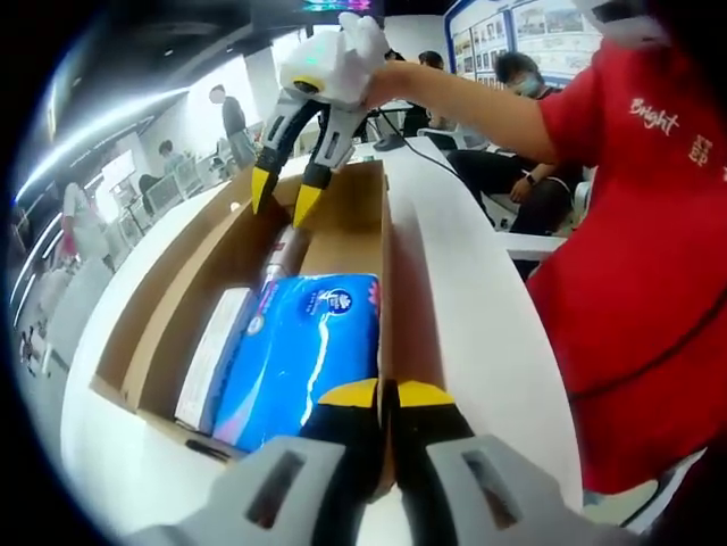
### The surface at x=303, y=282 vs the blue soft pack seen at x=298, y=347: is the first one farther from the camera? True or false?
true

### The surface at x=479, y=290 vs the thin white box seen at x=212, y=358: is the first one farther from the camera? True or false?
true

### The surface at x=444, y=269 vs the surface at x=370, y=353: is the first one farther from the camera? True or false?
true

